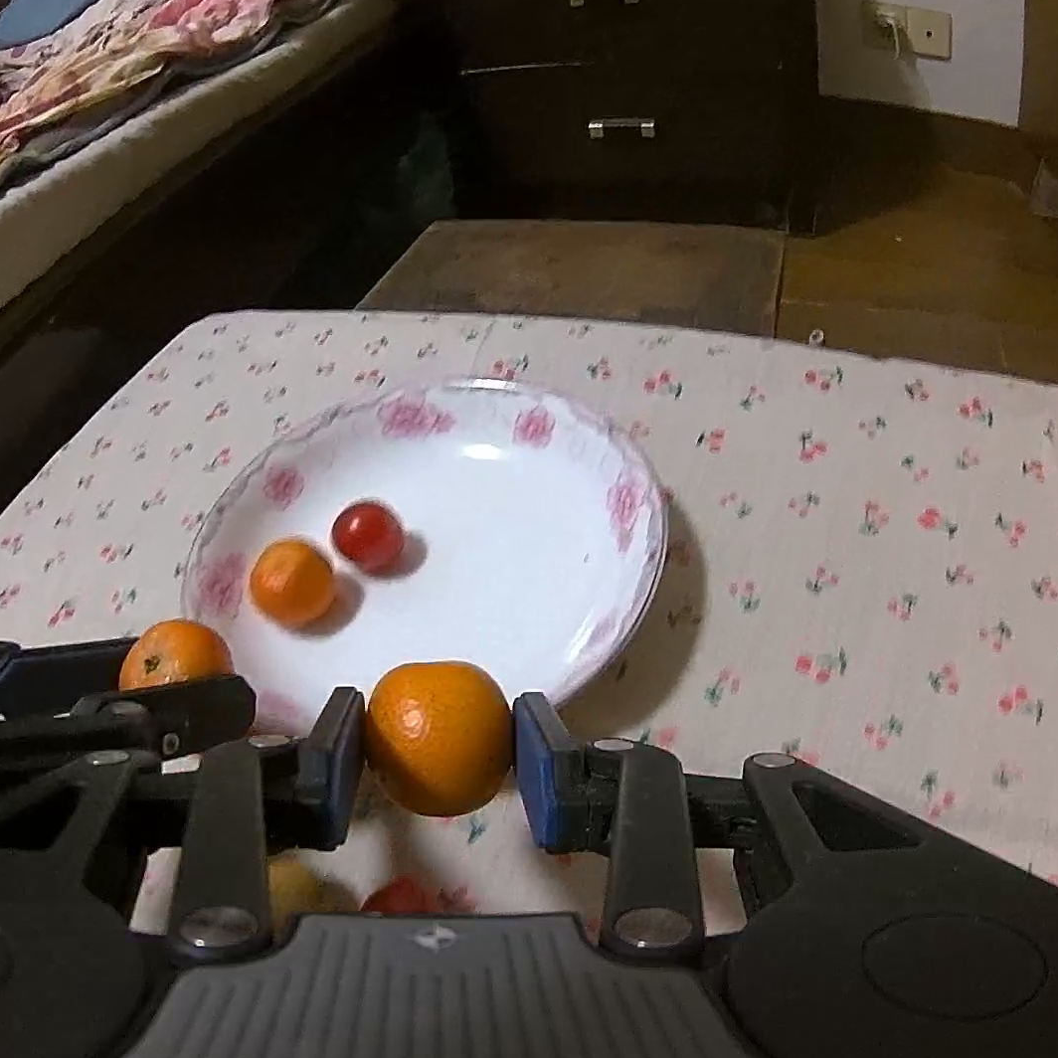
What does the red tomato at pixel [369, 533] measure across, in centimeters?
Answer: 2.9 centimeters
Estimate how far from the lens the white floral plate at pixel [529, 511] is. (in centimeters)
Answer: 30.5 centimeters
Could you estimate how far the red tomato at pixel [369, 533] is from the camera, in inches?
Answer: 11.4 inches
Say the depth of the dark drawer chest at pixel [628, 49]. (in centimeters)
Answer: 80.6 centimeters
